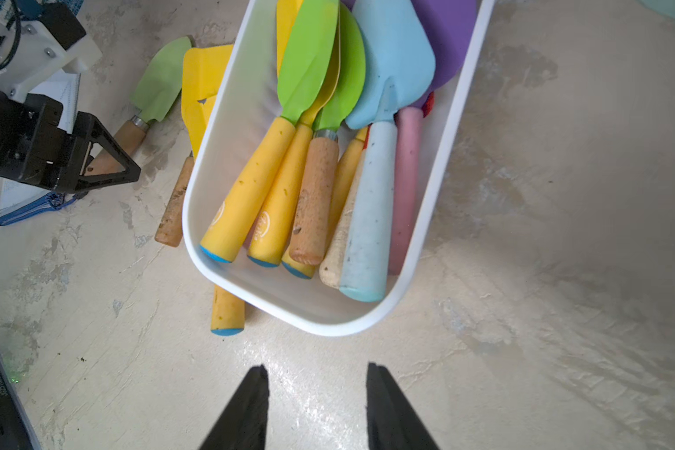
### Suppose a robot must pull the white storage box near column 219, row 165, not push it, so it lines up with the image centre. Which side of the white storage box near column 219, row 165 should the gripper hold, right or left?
right

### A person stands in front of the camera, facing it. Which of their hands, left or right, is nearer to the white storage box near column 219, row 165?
right

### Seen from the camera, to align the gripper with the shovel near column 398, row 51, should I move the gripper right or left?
right

